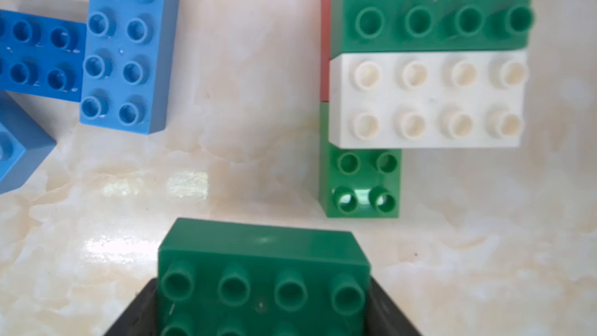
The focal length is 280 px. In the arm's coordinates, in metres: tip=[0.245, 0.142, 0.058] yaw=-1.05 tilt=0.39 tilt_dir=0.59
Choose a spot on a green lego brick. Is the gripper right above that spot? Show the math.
Green lego brick: pixel (261, 288)
Going straight down, the gripper lands at: (261, 299)
Gap right in the image ≈ 0.001 m
Gap up in the image ≈ 0.011 m
Image right, in the arm's axes = (cos(yaw), sin(yaw)) = (cos(-1.05), sin(-1.05)) = (0.498, -0.867)
Image up, in the arm's axes = (-sin(yaw), cos(yaw)) = (0.867, 0.498)
Move = gap right × image right + gap up × image up = 0.001 × (0.498, -0.867) + 0.011 × (0.867, 0.498) = (0.010, 0.005) m
Target = tip + move = (0.245, 0.142) + (0.010, 0.005) = (0.255, 0.147) m
Length of the move = √(0.010² + 0.005²) = 0.011 m
Lined up (within 0.02 m)? 0.011 < 0.02, so yes
